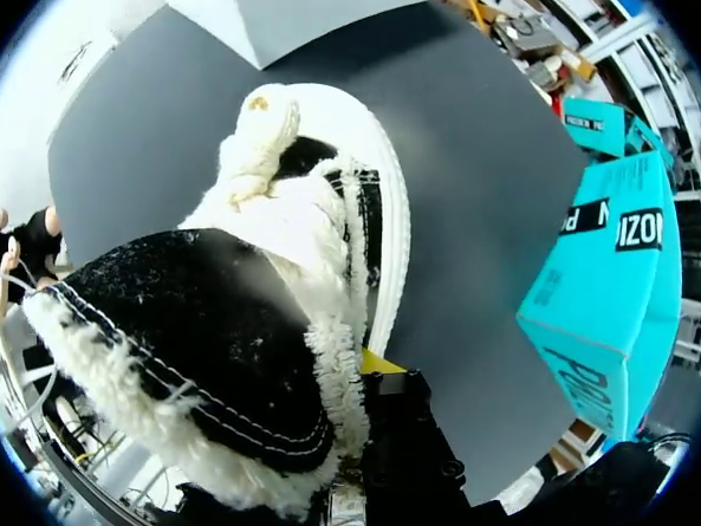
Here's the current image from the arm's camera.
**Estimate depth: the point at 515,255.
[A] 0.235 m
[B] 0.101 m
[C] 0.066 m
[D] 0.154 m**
[A] 0.235 m

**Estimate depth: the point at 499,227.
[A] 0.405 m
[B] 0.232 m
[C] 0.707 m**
[B] 0.232 m

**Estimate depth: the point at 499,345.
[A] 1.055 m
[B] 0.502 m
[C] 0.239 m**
[C] 0.239 m

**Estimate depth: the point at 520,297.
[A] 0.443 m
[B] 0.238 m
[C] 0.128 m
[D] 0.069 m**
[B] 0.238 m

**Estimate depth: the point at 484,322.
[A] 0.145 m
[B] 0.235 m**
[B] 0.235 m

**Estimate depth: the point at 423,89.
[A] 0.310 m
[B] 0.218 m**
[B] 0.218 m

